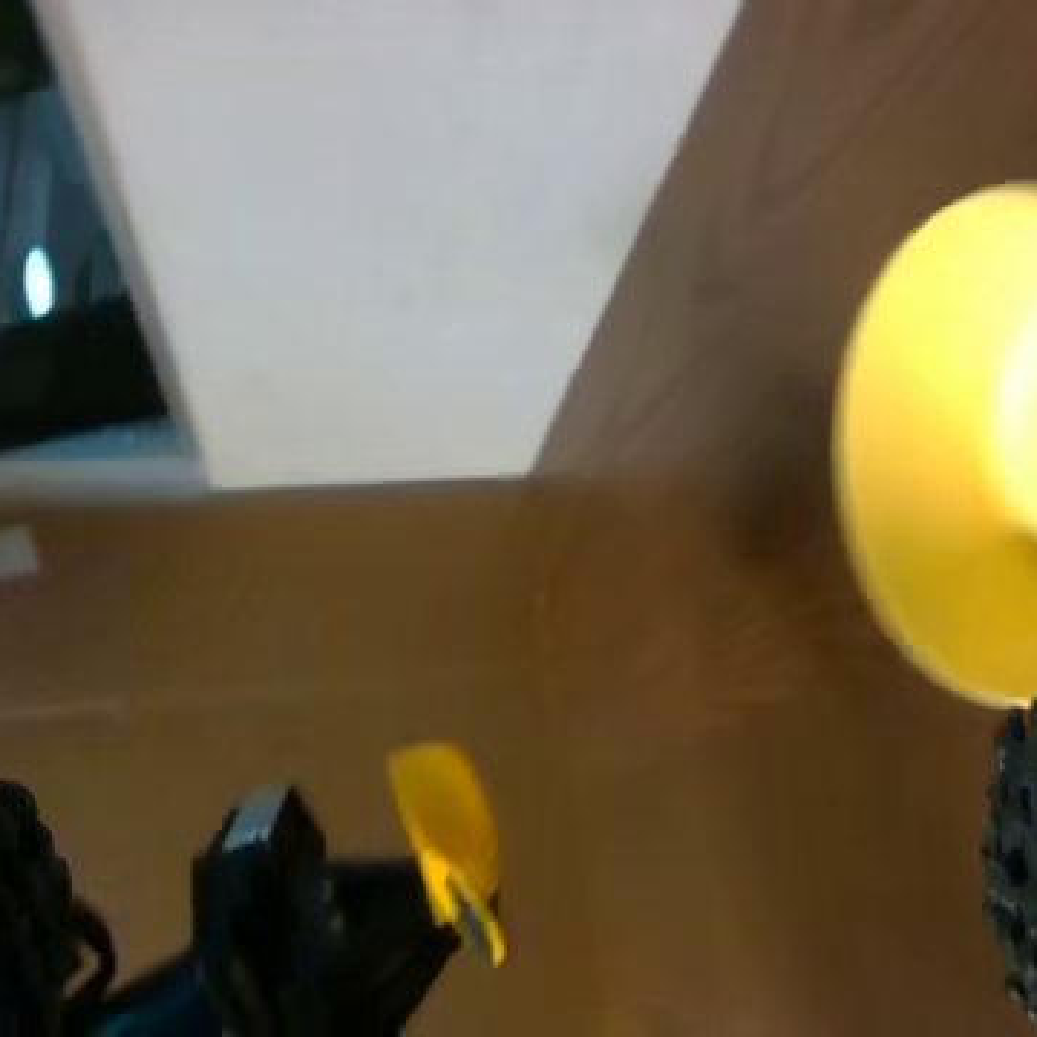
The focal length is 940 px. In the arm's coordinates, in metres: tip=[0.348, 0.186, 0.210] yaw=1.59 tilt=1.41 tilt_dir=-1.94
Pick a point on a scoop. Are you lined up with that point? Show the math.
Scoop: pixel (445, 831)
Going straight down, the gripper lands: right of the image
Gap right in the image ~ -0.225 m
Gap up in the image ~ -0.085 m
Image right, in the arm's axes = (cos(yaw), sin(yaw)) = (cos(1.59), sin(1.59)) = (-0.019, 1.000)
Image up, in the arm's axes = (-sin(yaw), cos(yaw)) = (-1.000, -0.019)
Move = gap right * image right + gap up * image up = -0.225 * (-0.019, 1.000) + (-0.085) * (-1.000, -0.019) = (0.089, -0.223) m
Target = tip + move = (0.348, 0.186) + (0.089, -0.223) = (0.437, -0.037) m
Length of the move = sqrt(0.089**2 + (-0.223)**2) = 0.240 m
Lined up (within 0.02 m)? 0.240 >= 0.02, so no
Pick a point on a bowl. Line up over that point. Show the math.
Bowl: pixel (1003, 433)
Going straight down, the gripper lands: right of the image
Gap right in the image ~ -0.146 m
Gap up in the image ~ 0.051 m
Image right, in the arm's axes = (cos(yaw), sin(yaw)) = (cos(1.59), sin(1.59)) = (-0.019, 1.000)
Image up, in the arm's axes = (-sin(yaw), cos(yaw)) = (-1.000, -0.019)
Move = gap right * image right + gap up * image up = -0.146 * (-0.019, 1.000) + 0.051 * (-1.000, -0.019) = (-0.048, -0.147) m
Target = tip + move = (0.348, 0.186) + (-0.048, -0.147) = (0.300, 0.039) m
Length of the move = sqrt((-0.048)**2 + (-0.147)**2) = 0.155 m
Lined up already (within 0.02 m)? 0.155 >= 0.02, so no
